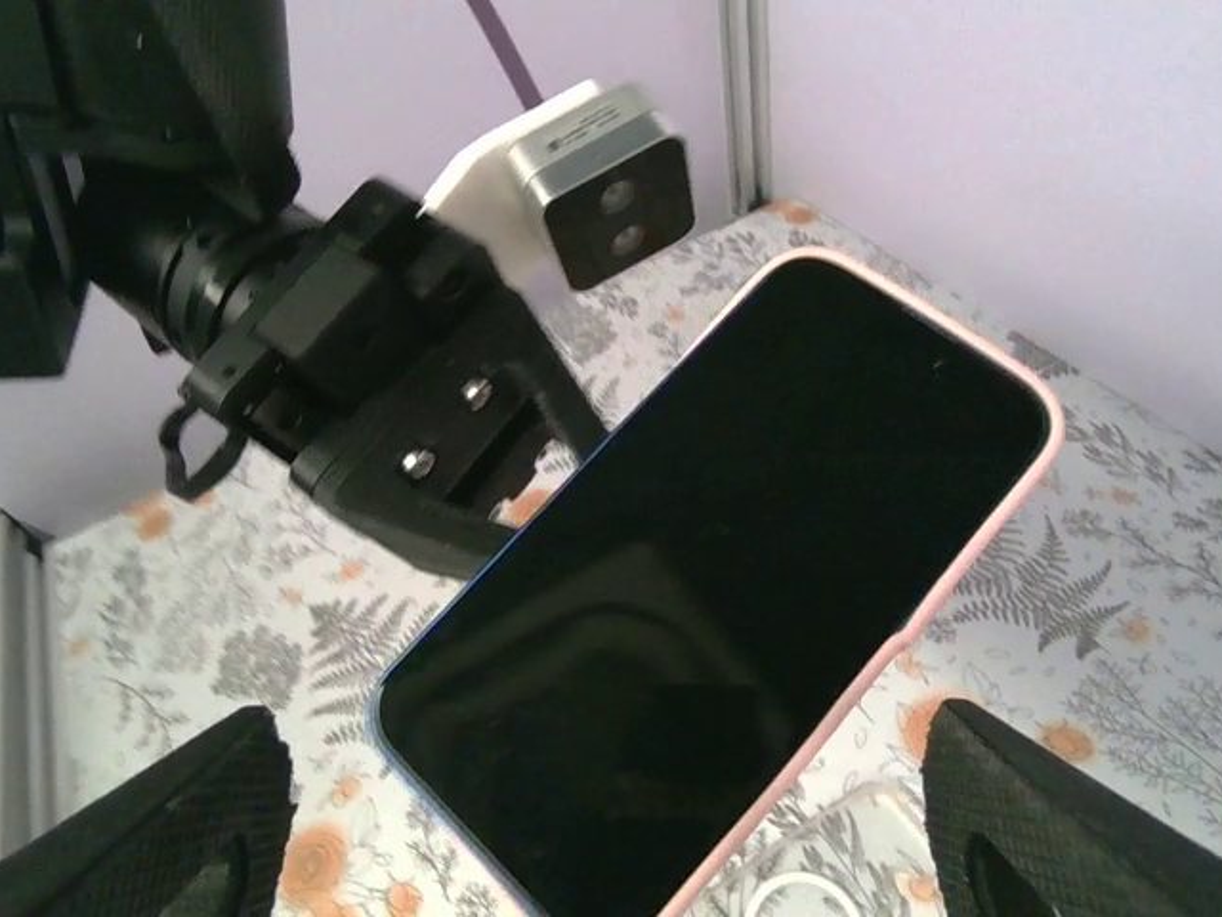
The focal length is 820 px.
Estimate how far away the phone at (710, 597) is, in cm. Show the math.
Physical size: about 14.8 cm
Edges: (478, 852), (959, 325)
Size in pixels = sqrt((959 - 478)^2 + (852 - 325)^2) = 714 px
Distance = focal length * physical size / size in pixels = 820 * 14.8 / 714 = 17.0 cm
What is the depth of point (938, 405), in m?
0.175
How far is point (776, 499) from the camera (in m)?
0.171
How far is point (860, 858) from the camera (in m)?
0.389
